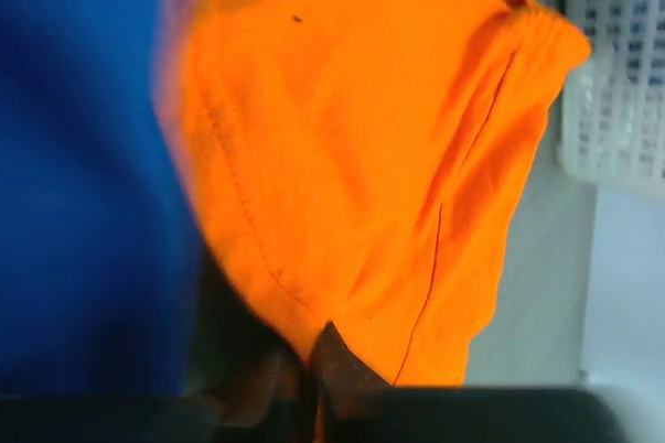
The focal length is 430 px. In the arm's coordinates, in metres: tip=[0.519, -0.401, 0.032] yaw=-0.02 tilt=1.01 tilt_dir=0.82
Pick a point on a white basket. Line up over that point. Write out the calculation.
White basket: pixel (614, 94)
Going straight down, the gripper lands at: (303, 319)
Offset right in the picture ≈ 0.263 m
Offset up in the picture ≈ 0.105 m
Picture right, in the arm's axes = (cos(yaw), sin(yaw)) = (cos(-0.02), sin(-0.02)) = (1.000, -0.020)
Picture up, in the arm's axes = (-sin(yaw), cos(yaw)) = (0.020, 1.000)
Move = offset right × picture right + offset up × picture up = 0.263 × (1.000, -0.020) + 0.105 × (0.020, 1.000) = (0.265, 0.100) m
Target = tip + move = (0.519, -0.401) + (0.265, 0.100) = (0.784, -0.301) m
Length of the move = √(0.265² + 0.100²) = 0.283 m
Lined up before the move (within 0.02 m)? 0.283 ≥ 0.02, so no
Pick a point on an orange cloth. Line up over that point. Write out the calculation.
Orange cloth: pixel (354, 140)
Going straight down, the gripper lands at: (303, 319)
Offset right in the picture ≈ 0.016 m
Offset up in the picture ≈ 0.060 m
Picture right, in the arm's axes = (cos(yaw), sin(yaw)) = (cos(-0.02), sin(-0.02)) = (1.000, -0.020)
Picture up, in the arm's axes = (-sin(yaw), cos(yaw)) = (0.020, 1.000)
Move = offset right × picture right + offset up × picture up = 0.016 × (1.000, -0.020) + 0.060 × (0.020, 1.000) = (0.017, 0.060) m
Target = tip + move = (0.519, -0.401) + (0.017, 0.060) = (0.536, -0.341) m
Length of the move = √(0.017² + 0.060²) = 0.062 m
Lined up before the move (within 0.02 m)? 0.062 ≥ 0.02, so no
